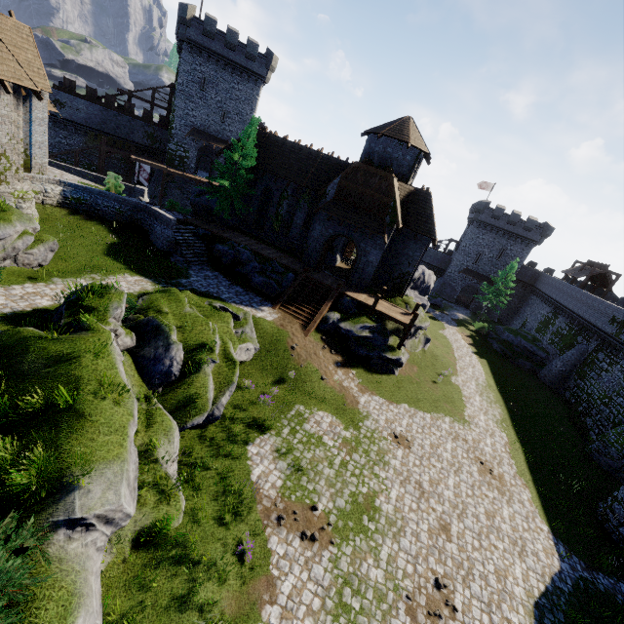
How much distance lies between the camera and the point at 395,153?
25.6 m

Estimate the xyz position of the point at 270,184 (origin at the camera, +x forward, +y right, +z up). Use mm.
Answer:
(29703, -3945, 12113)

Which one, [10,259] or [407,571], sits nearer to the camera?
[407,571]

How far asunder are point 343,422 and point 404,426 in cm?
413

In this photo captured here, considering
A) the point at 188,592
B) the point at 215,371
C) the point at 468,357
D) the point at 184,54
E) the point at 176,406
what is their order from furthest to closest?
1. the point at 184,54
2. the point at 468,357
3. the point at 215,371
4. the point at 176,406
5. the point at 188,592

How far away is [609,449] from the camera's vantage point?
2266cm

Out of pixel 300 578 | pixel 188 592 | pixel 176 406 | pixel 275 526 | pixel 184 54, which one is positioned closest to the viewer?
pixel 188 592

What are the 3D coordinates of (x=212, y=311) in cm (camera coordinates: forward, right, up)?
(1792, -574, 3)

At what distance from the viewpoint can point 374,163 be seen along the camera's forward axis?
26.3 metres

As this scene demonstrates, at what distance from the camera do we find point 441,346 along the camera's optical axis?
32562 mm

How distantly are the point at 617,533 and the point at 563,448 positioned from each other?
23.5 ft

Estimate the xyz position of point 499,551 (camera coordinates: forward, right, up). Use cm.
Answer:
(1327, 798, -1018)

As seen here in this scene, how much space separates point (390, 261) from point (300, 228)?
8941mm

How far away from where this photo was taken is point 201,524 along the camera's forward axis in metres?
9.87

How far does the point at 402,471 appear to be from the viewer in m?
15.3

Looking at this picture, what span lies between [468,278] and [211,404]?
53498mm

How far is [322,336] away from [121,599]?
15819mm

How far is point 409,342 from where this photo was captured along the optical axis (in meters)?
27.2

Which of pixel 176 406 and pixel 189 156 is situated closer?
pixel 176 406

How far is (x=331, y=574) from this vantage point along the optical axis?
1023cm

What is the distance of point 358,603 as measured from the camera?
9781mm

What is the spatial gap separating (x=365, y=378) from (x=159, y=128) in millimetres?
42172

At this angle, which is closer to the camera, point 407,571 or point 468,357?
point 407,571
